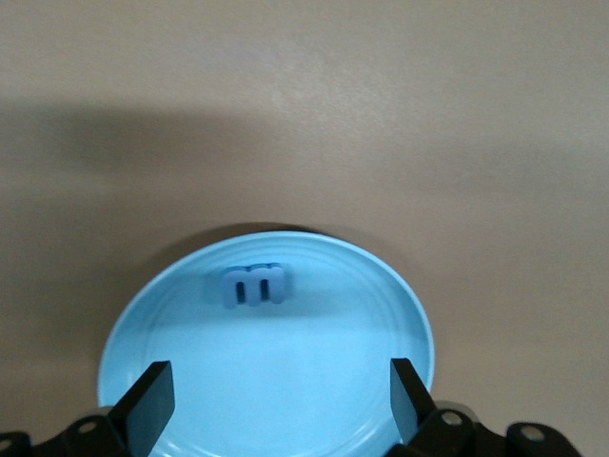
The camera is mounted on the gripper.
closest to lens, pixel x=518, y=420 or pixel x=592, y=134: pixel x=592, y=134
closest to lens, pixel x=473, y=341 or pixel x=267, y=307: pixel x=267, y=307
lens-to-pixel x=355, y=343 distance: 239 millimetres
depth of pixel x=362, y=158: 212 millimetres
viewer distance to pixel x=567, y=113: 227 millimetres
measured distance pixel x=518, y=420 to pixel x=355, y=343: 167 millimetres
